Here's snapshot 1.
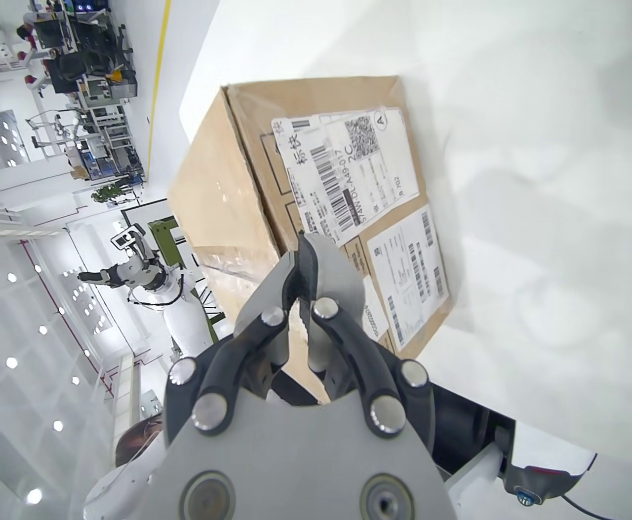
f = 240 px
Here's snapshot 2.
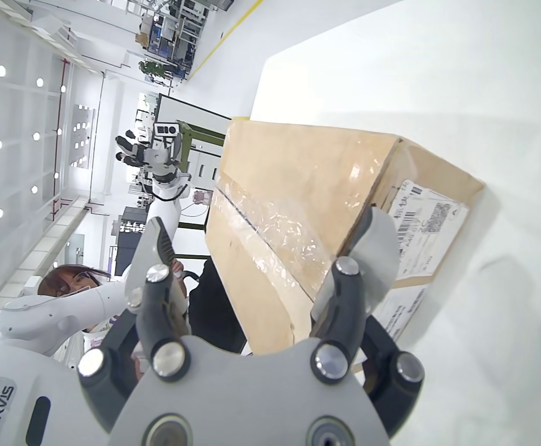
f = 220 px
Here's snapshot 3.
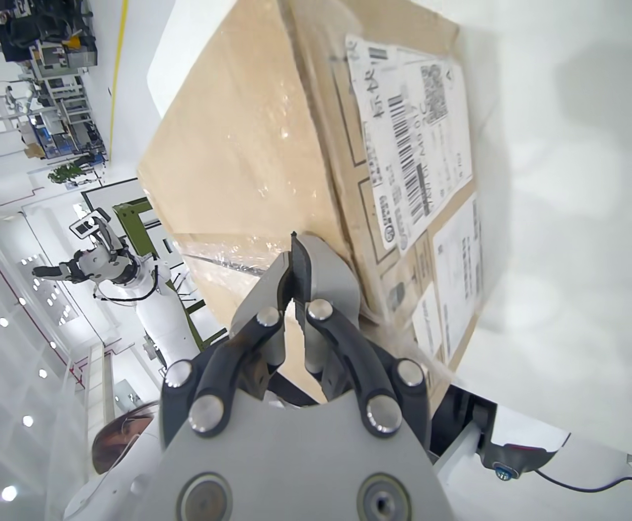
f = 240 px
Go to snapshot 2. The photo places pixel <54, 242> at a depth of 444.3 centimeters.
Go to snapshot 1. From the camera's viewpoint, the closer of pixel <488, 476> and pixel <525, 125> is pixel <525, 125>.
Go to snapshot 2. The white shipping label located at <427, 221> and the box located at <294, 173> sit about 11.3 centimeters from each other.
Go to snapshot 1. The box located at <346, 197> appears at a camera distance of 16.3 centimeters.
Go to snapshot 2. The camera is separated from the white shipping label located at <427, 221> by 16.7 centimeters.
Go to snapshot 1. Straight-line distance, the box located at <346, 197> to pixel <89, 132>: 571.7 centimeters.
